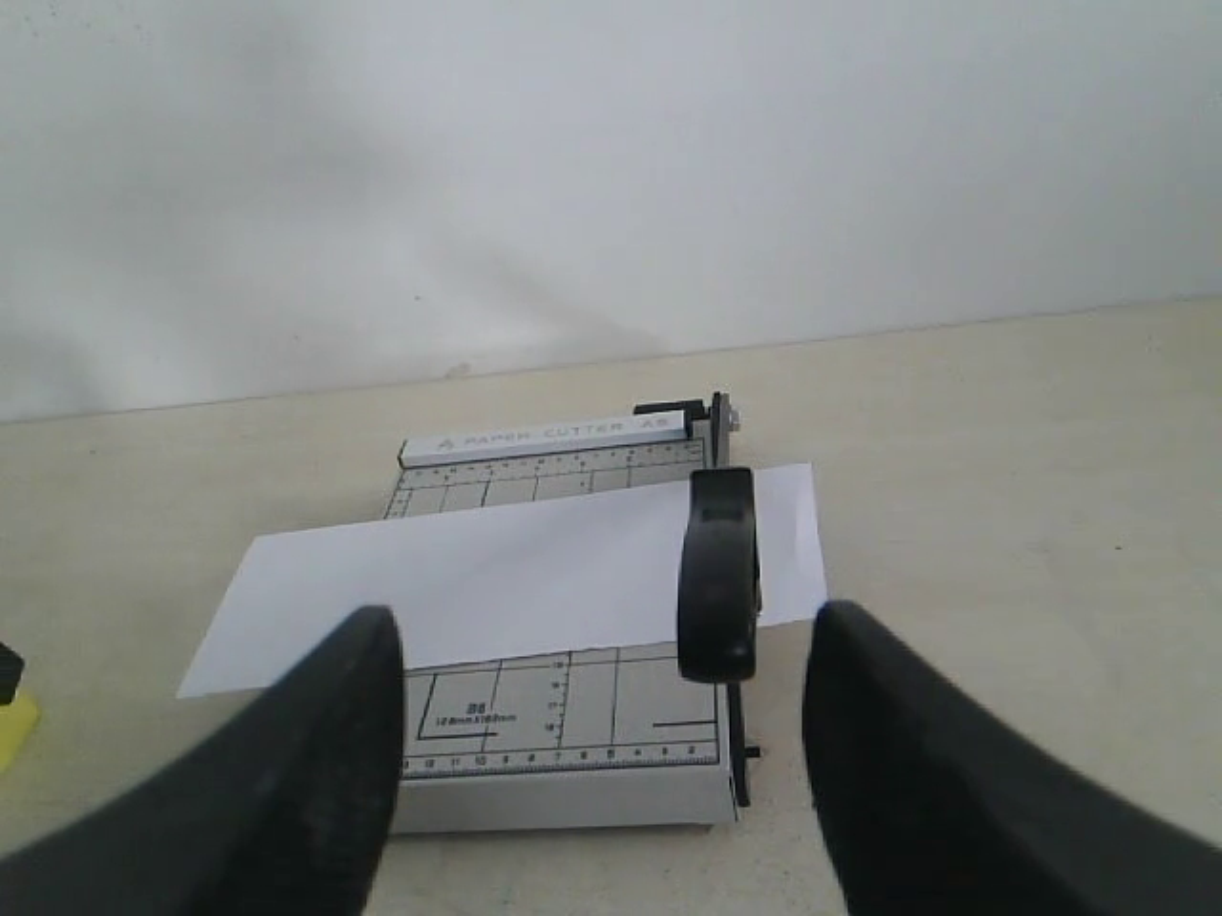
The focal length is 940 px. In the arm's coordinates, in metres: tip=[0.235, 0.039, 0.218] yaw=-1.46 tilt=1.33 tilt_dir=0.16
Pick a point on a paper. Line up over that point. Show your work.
Paper: at (575, 573)
Where the gripper would land: below the picture
Gap right in the picture ≈ -0.049 m
Gap up in the picture ≈ 0.237 m
Picture right, in the arm's axes = (cos(yaw), sin(yaw)) = (cos(-1.46), sin(-1.46)) = (0.111, -0.994)
Picture up, in the arm's axes = (-sin(yaw), cos(yaw)) = (0.994, 0.111)
Move = gap right * picture right + gap up * picture up = -0.049 * (0.111, -0.994) + 0.237 * (0.994, 0.111) = (0.230, 0.075) m
New position = tip + move = (0.235, 0.039) + (0.230, 0.075) = (0.465, 0.114) m
Distance to move = sqrt(0.230^2 + 0.075^2) = 0.242 m
Lined up already (within 0.02 m)? 0.242 >= 0.02, so no
